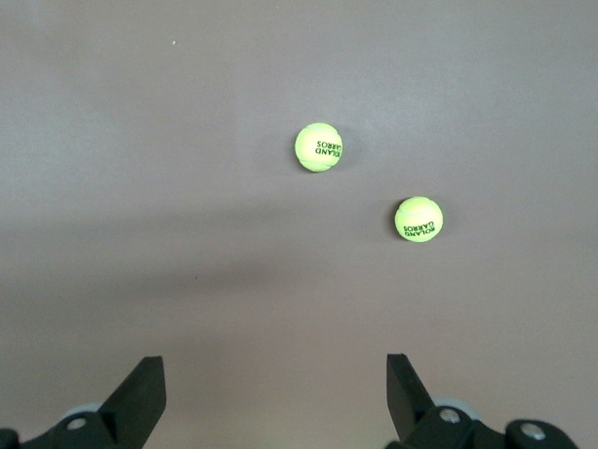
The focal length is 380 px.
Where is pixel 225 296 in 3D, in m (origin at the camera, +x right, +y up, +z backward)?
(-0.121, -0.119, -0.625)

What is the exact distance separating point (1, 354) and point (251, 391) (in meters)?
0.435

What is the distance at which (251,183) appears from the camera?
23.23 inches

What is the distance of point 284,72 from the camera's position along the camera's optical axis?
1.831ft

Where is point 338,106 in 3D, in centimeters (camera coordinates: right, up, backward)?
(5.9, 17.7, -56.6)

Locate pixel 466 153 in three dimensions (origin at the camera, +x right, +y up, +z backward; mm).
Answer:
(258, 109, -577)

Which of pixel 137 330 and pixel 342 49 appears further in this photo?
pixel 137 330

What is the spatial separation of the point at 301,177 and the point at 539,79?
15.05 inches

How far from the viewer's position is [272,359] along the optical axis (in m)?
0.646

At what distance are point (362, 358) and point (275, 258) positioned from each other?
230 mm

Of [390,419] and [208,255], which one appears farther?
[390,419]

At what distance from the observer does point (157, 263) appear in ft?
2.020

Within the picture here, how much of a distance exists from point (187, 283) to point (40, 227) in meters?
0.253

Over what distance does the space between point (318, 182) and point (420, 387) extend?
0.482 m

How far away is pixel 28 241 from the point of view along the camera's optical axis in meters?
0.611

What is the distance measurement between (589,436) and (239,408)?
2.047 ft

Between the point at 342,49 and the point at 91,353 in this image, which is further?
the point at 91,353

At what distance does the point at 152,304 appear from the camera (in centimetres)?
62.9

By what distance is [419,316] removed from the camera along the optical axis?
0.628m

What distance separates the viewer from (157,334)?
25.16 inches

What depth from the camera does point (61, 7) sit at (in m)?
0.544
